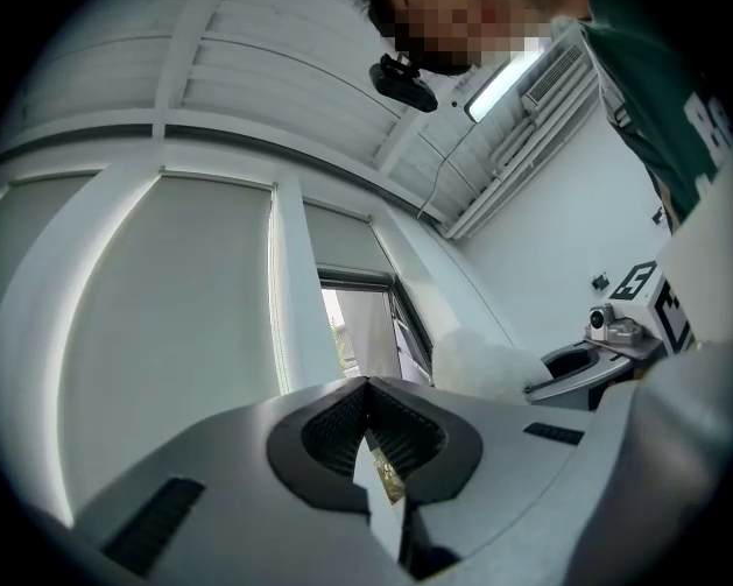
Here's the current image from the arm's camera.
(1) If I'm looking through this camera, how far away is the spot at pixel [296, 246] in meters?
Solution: Looks like 0.57 metres.
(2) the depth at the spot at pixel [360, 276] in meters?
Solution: Maybe 1.04 metres.
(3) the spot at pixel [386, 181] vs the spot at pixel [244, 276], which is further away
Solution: That would be the spot at pixel [386, 181].
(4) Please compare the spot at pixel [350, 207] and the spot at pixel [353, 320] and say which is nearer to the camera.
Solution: The spot at pixel [350, 207], by the look of it.
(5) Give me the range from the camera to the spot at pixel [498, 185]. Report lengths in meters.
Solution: 1.55 metres.
